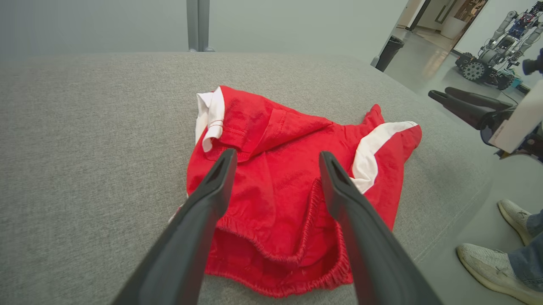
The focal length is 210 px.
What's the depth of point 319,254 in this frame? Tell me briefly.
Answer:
The photo places point 319,254 at a depth of 0.172 meters.
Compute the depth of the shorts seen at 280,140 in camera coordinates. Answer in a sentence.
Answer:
From where the picture was taken, the shorts seen at 280,140 are about 0.226 meters away.
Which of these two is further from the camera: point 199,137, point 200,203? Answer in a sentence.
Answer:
Of point 199,137 and point 200,203, the more distant from the viewpoint is point 199,137.
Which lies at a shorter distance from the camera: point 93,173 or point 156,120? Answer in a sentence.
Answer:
Between point 93,173 and point 156,120, the one closer to the camera is point 93,173.
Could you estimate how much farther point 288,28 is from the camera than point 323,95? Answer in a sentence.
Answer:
Point 288,28 is farther from the camera than point 323,95 by 0.426 meters.
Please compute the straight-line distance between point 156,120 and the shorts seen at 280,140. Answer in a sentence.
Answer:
Taking depth into account, point 156,120 and the shorts seen at 280,140 are 0.139 meters apart.
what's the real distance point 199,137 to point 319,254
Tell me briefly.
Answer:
The distance separating point 199,137 and point 319,254 is roughly 0.156 meters.
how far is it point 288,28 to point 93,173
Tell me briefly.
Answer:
From point 288,28 to point 93,173 it is 0.808 meters.
